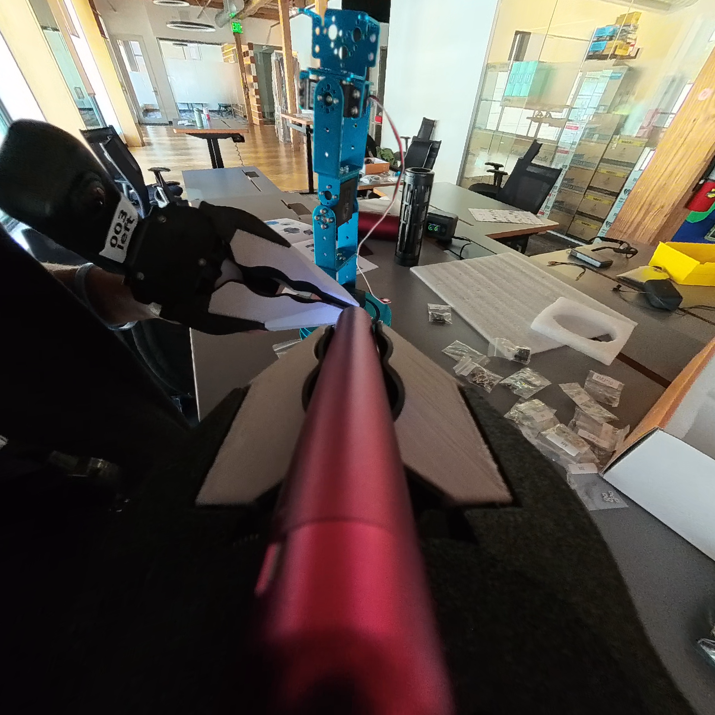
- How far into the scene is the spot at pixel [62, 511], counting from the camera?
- 0.158m
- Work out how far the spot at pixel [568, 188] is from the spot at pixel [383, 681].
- 5.065m
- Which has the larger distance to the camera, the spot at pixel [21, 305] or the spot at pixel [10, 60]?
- the spot at pixel [10, 60]
